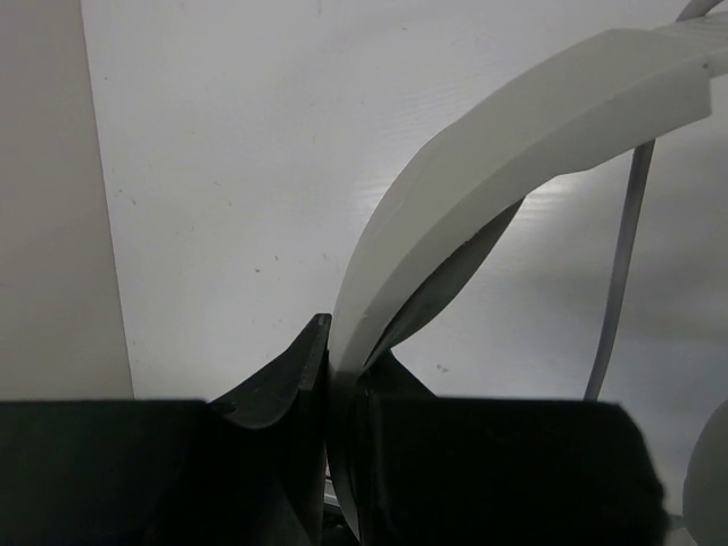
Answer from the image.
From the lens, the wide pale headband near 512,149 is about 7.2 cm away.
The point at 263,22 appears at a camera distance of 37.5 cm.
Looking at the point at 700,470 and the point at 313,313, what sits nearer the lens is the point at 700,470.
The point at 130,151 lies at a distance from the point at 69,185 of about 7.3 cm.
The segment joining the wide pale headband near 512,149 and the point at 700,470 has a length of 16.7 cm.
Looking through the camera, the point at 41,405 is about 3.4 cm away.
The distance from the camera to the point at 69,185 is 47.0 cm.
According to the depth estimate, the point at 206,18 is 40.3 cm from the camera.
